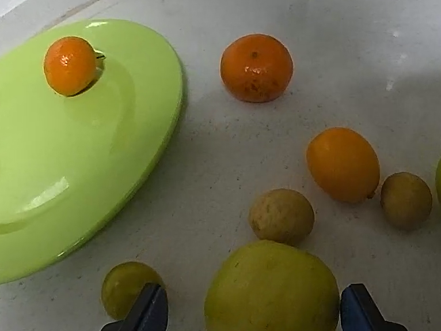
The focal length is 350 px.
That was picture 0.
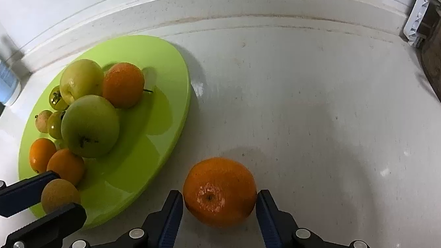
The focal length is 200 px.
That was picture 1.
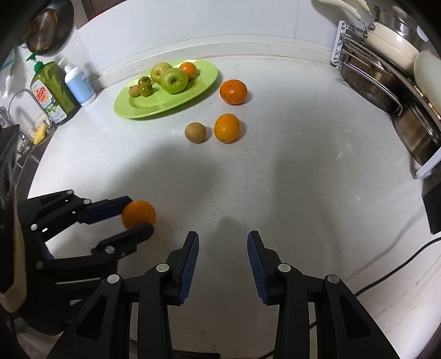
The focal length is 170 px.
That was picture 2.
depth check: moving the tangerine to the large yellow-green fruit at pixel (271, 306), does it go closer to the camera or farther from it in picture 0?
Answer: closer
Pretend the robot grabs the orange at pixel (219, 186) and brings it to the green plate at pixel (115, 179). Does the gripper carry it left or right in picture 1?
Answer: left
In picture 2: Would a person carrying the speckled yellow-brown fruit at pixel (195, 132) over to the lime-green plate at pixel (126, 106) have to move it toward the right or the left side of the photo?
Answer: left
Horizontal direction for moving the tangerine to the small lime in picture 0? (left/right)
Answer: left
